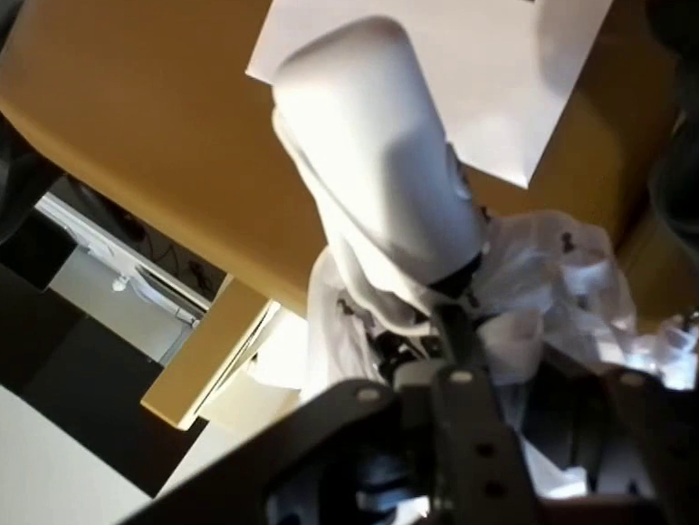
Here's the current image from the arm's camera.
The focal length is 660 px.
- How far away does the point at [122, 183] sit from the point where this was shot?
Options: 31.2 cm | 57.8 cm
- 57.8 cm
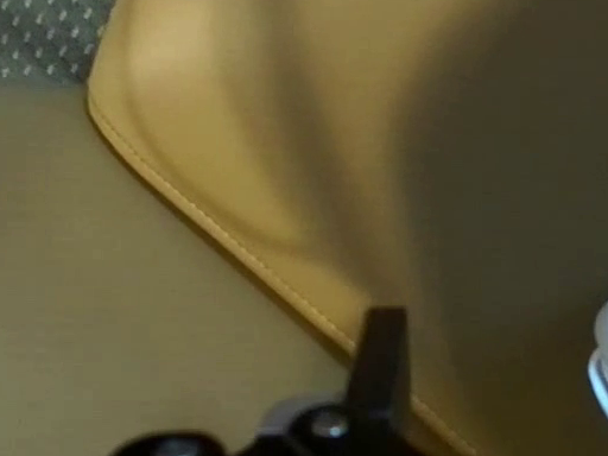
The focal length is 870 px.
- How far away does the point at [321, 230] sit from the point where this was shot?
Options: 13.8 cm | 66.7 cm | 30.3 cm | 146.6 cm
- 30.3 cm
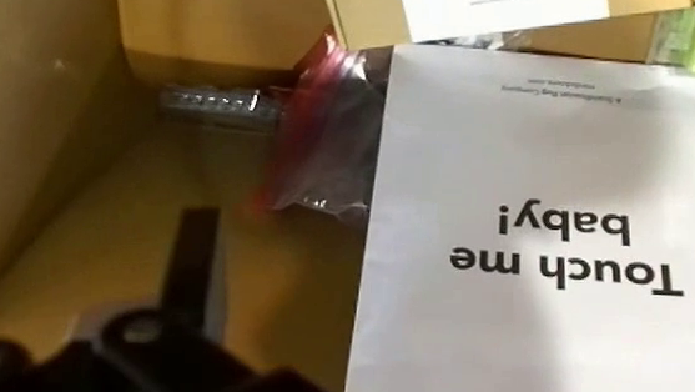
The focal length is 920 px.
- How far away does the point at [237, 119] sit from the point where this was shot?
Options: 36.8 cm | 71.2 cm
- 71.2 cm
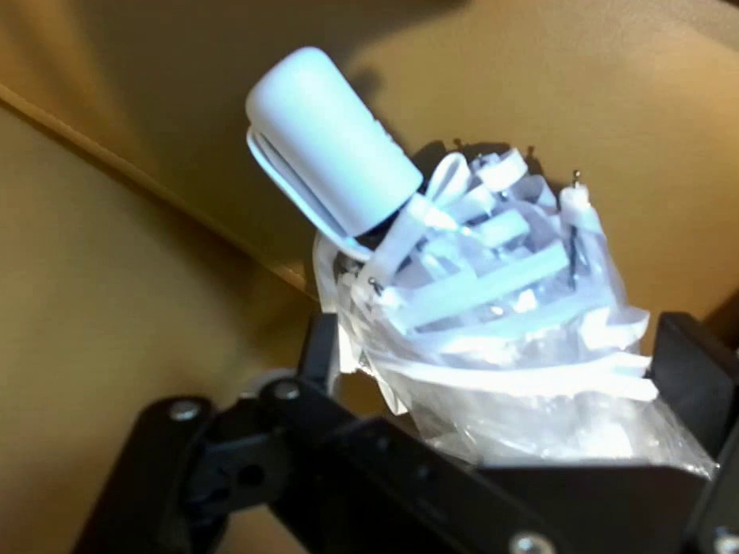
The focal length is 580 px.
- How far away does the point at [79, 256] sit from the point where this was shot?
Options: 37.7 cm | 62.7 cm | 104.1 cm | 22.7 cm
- 22.7 cm
